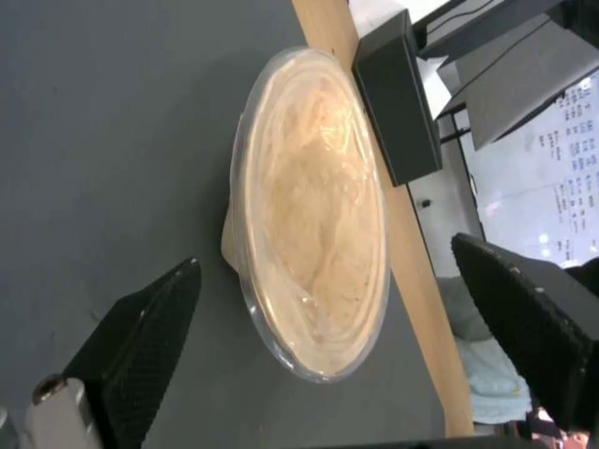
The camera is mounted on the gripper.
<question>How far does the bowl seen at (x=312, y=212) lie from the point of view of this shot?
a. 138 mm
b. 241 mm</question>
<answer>b. 241 mm</answer>
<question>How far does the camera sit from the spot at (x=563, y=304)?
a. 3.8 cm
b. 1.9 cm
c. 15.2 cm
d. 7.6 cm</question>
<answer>d. 7.6 cm</answer>
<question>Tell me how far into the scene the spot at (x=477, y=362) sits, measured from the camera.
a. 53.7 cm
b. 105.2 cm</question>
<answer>b. 105.2 cm</answer>
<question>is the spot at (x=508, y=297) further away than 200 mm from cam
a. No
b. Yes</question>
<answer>a. No</answer>
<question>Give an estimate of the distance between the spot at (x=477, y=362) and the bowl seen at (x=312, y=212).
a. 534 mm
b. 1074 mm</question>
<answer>b. 1074 mm</answer>
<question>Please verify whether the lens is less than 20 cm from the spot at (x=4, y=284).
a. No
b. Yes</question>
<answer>b. Yes</answer>
